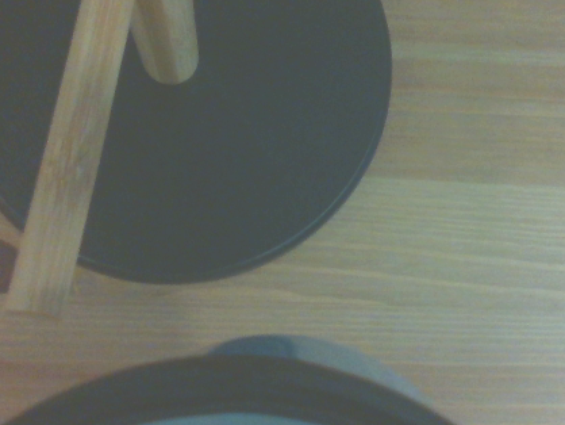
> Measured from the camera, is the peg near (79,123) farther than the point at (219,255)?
No.
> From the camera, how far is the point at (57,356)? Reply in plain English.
The point at (57,356) sits about 28.9 centimeters away.
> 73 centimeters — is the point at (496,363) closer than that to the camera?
Yes.
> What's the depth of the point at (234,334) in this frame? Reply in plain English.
Maybe 29.2 centimeters.
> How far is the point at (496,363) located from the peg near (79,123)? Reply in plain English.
Looks like 19.8 centimeters.
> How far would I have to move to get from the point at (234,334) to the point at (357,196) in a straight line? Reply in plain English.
About 6.7 centimeters.
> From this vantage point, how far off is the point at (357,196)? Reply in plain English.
Depth: 29.9 centimeters.
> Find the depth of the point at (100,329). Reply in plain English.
It's roughly 29.0 centimeters from the lens.
